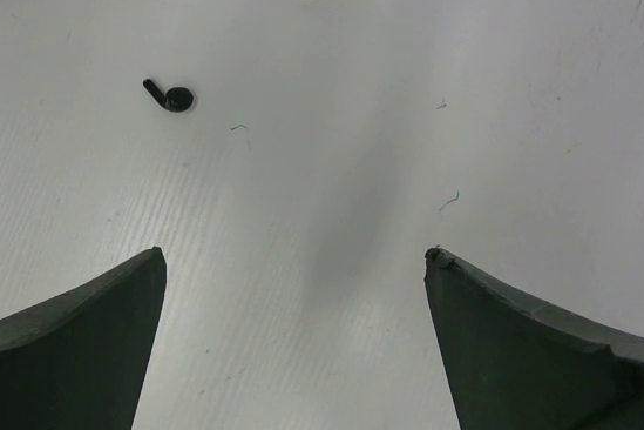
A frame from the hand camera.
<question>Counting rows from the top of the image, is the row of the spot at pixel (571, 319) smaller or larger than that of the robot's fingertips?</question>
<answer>larger</answer>
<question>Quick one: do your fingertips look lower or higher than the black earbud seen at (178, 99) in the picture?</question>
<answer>lower</answer>
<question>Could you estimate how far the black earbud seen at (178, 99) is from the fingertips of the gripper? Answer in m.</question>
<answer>0.164</answer>
